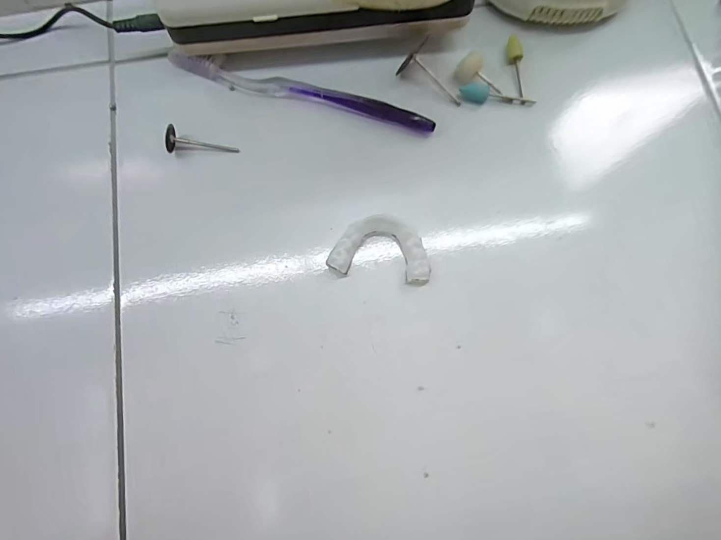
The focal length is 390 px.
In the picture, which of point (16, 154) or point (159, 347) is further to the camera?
point (16, 154)

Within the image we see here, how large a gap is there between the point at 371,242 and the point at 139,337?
0.152 m

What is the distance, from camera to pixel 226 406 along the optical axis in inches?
8.79

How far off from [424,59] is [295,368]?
0.734 ft

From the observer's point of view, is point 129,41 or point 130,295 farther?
point 129,41

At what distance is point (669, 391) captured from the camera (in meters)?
0.223

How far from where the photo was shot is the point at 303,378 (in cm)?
22.7

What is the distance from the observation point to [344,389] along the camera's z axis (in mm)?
226

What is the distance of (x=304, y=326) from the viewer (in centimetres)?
23.3

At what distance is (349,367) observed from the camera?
0.228 meters

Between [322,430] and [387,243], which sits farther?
[387,243]

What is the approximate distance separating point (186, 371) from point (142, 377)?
0.026m

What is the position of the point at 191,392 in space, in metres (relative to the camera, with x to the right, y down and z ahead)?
(-0.098, 0.071, 0.226)

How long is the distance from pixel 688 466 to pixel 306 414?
0.685 feet

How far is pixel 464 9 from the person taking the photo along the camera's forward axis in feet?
0.813

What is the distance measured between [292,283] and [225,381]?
0.069 meters

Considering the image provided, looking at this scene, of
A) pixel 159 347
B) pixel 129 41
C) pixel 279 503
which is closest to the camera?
pixel 279 503

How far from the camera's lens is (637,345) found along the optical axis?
23.4 centimetres

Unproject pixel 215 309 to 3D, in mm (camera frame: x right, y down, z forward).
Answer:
(-88, 24, 237)

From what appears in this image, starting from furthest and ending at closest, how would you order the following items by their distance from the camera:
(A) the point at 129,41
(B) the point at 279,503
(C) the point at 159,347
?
(A) the point at 129,41
(C) the point at 159,347
(B) the point at 279,503

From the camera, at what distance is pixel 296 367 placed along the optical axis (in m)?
0.228

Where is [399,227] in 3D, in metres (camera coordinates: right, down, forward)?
(0.024, -0.026, 0.238)

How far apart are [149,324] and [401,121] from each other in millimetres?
205
